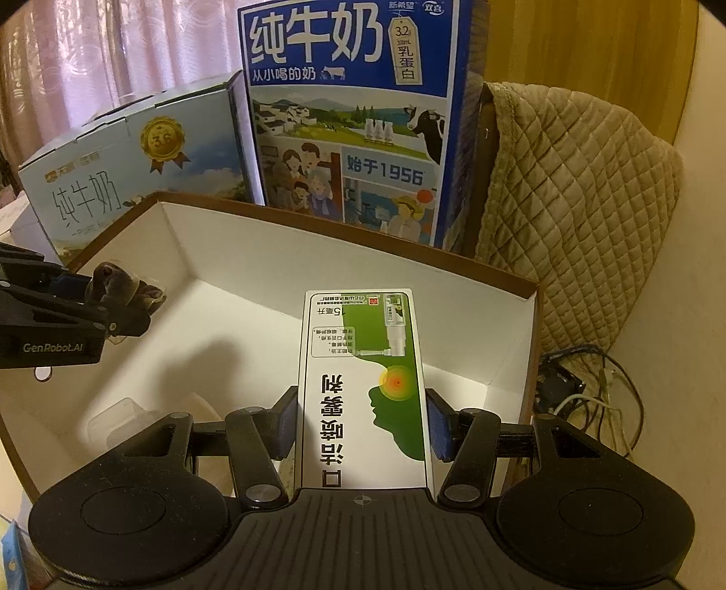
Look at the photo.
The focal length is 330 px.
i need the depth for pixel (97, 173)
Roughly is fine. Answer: approx. 246 mm
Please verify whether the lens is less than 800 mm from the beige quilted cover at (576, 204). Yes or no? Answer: yes
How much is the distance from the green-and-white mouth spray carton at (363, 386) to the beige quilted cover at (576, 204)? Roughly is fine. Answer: approx. 423 mm
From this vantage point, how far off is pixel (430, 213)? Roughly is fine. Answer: approx. 298 mm
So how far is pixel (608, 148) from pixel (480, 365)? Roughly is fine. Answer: approx. 374 mm
